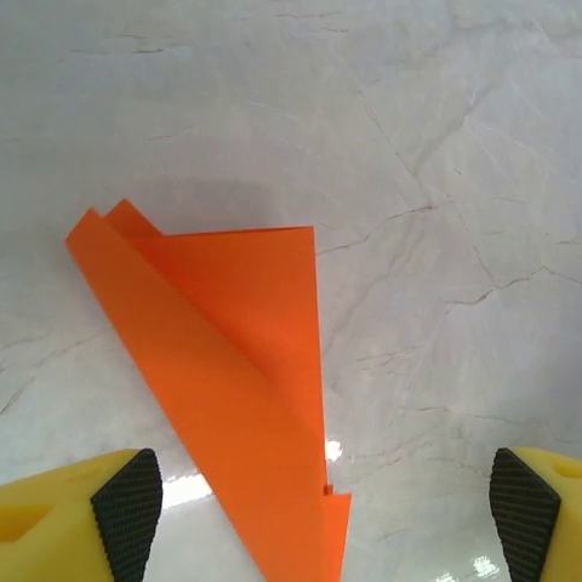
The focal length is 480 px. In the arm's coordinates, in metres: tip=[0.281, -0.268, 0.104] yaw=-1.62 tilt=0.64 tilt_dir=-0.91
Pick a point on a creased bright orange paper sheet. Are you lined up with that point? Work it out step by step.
Creased bright orange paper sheet: pixel (212, 312)
Where the gripper would land if it went straight down: (208, 387)
Offset right in the picture: about 0.002 m
Offset up in the picture: about 0.025 m
Picture right, in the arm's axes = (cos(yaw), sin(yaw)) = (cos(-1.62), sin(-1.62)) = (-0.049, -0.999)
Picture up, in the arm's axes = (-sin(yaw), cos(yaw)) = (0.999, -0.049)
Move = offset right * picture right + offset up * picture up = 0.002 * (-0.049, -0.999) + 0.025 * (0.999, -0.049) = (0.025, -0.003) m
New position = tip + move = (0.281, -0.268) + (0.025, -0.003) = (0.306, -0.271) m
Distance to move = sqrt(0.025^2 + (-0.003)^2) = 0.025 m
Lined up (within 0.02 m)? 0.025 >= 0.02, so no
